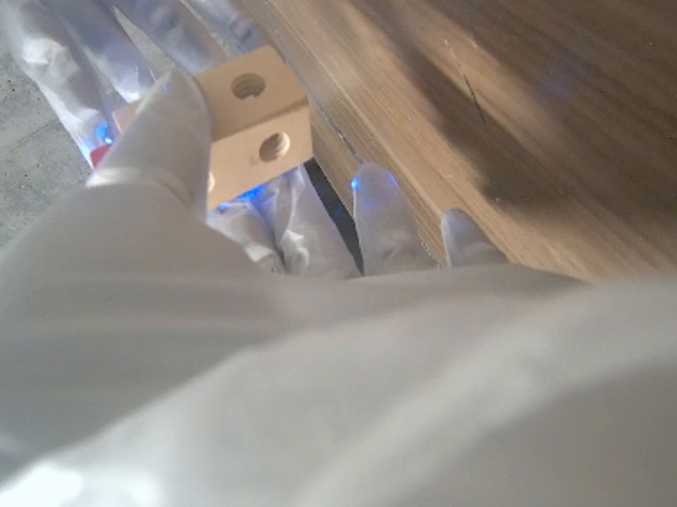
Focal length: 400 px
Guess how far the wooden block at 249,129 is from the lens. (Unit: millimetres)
I'd say 120 millimetres.
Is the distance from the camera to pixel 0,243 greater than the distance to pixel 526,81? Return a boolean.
true
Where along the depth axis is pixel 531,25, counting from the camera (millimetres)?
About 128 millimetres.
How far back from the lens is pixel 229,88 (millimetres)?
Somewhere near 124 millimetres.
